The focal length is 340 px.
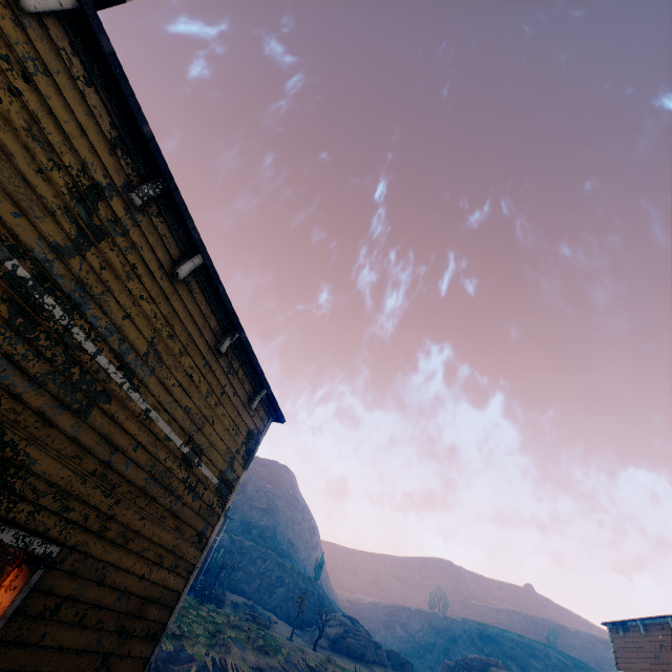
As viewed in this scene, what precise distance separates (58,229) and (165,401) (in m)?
2.65

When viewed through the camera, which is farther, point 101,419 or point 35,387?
point 101,419

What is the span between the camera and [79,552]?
408 cm

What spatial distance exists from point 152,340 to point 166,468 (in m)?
2.08

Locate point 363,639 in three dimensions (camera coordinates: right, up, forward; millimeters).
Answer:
(3175, -34689, 38344)

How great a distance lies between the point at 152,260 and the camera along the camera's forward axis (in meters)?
4.62

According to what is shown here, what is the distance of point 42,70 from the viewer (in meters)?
3.23

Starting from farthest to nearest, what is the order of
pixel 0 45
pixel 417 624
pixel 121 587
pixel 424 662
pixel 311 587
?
pixel 417 624 > pixel 424 662 > pixel 311 587 > pixel 121 587 > pixel 0 45

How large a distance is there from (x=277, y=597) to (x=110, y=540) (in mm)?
51758

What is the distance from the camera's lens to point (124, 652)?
4.84m

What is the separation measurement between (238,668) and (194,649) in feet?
9.85

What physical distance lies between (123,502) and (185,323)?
8.56 feet

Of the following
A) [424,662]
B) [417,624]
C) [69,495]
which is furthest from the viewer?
[417,624]

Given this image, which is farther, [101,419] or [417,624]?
[417,624]

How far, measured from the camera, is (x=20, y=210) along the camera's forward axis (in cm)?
318

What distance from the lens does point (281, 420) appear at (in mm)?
8391

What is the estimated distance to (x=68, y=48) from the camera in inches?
135

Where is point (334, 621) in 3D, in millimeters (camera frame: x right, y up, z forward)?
(-194, -35104, 41375)

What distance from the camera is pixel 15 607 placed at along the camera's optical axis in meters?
3.38

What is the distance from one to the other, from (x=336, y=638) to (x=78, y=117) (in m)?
50.8

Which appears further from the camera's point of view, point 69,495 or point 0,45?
point 69,495

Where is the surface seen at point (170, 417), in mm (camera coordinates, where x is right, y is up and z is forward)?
(-2574, -1267, 5230)

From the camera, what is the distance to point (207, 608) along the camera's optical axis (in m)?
25.0
